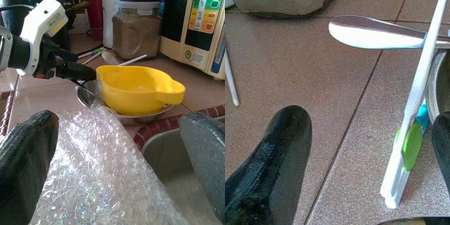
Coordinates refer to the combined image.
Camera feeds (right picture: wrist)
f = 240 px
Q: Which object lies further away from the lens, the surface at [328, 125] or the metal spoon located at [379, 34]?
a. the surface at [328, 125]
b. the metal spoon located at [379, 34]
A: a
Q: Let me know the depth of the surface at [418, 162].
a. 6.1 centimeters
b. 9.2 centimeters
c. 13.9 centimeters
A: c
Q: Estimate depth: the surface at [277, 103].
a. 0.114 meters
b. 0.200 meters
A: b
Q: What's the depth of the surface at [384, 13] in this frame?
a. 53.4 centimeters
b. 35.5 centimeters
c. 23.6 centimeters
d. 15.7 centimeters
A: c
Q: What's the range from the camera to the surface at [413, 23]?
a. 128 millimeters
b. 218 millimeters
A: b
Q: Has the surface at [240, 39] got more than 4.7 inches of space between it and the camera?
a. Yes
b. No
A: a
